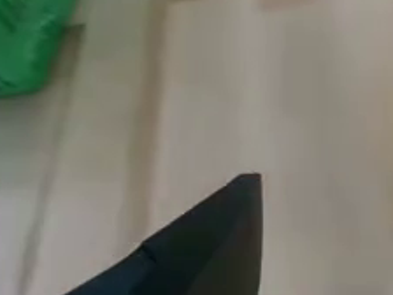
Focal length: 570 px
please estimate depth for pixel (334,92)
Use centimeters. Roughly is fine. Depth: 22cm.
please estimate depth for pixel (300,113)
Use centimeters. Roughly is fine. Depth: 22cm.
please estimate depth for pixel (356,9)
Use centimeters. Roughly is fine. Depth: 24cm.
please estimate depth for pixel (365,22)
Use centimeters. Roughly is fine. Depth: 23cm.
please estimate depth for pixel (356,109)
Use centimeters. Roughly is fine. Depth: 21cm.
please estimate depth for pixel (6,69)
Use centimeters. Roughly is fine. Depth: 26cm.
